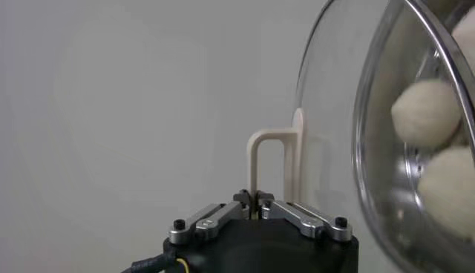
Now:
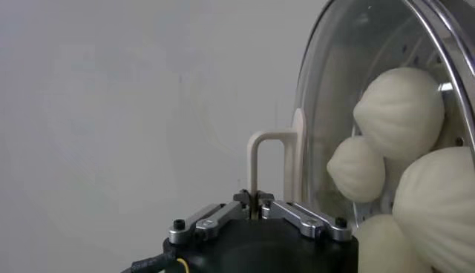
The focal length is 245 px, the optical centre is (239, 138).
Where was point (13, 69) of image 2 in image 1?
[61, 0]
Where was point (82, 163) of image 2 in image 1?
[120, 102]
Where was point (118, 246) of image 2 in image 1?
[146, 188]
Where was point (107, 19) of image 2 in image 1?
out of view
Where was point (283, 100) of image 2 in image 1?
[327, 61]
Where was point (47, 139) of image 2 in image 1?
[88, 74]
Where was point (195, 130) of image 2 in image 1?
[235, 81]
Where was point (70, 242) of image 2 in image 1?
[99, 178]
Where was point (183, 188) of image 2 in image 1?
[217, 137]
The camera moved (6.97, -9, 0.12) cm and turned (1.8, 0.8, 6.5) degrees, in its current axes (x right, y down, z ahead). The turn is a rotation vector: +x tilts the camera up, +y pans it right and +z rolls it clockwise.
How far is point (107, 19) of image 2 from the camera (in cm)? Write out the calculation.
In image 1: out of view, so can't triangulate
Depth ~ 53.9 cm
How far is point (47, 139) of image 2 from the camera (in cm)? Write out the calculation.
In image 1: (88, 74)
Lens distortion: small
Without the rotation = (88, 74) rotated by (-1.8, -0.8, -6.5) degrees = (78, 99)
Shift in y = 99 - 139 = -40 px
Pixels from centre = 99 - 138 = -39 px
Depth = (focal length * move down - pixels from centre * move ahead) / shift = (245 * (-9) - (-39) * 0.12) / (-40) = (-2205 - (-4.68)) / (-40) = -2200.32 / (-40) = 55.0 cm
